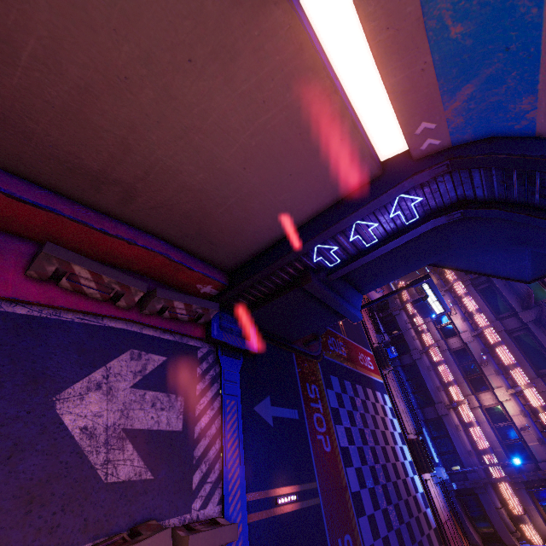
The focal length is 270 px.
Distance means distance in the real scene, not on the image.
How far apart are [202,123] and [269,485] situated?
1085 cm

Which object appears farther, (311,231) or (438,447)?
(438,447)

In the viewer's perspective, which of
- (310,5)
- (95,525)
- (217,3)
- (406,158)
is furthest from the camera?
(406,158)

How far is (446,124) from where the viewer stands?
6285mm

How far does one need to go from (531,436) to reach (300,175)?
26657 mm

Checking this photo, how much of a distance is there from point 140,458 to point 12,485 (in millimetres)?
2336

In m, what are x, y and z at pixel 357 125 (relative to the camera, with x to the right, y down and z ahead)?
(2.03, -3.55, 6.59)

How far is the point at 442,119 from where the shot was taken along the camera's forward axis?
20.3 feet

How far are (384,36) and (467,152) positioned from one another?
3.34 metres

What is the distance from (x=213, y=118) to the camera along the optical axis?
5.87 meters

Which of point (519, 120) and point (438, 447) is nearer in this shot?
point (519, 120)

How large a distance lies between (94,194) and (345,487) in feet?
49.1

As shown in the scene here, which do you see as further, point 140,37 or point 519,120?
point 519,120

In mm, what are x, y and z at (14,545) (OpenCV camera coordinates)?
(-4249, 4473, 4480)

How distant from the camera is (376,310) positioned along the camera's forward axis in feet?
105

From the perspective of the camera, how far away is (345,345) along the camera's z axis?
20.8 m

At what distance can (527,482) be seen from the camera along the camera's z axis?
64.3 ft

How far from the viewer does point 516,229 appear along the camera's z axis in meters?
8.49

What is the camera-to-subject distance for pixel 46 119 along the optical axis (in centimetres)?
520

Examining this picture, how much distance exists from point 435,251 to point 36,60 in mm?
11936

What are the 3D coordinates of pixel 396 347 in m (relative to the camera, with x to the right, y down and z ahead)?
(13.20, 7.99, 29.23)

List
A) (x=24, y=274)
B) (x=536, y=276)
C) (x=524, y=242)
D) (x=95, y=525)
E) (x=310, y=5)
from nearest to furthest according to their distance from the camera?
(x=310, y=5) < (x=95, y=525) < (x=24, y=274) < (x=524, y=242) < (x=536, y=276)

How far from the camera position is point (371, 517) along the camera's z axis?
12.8 m
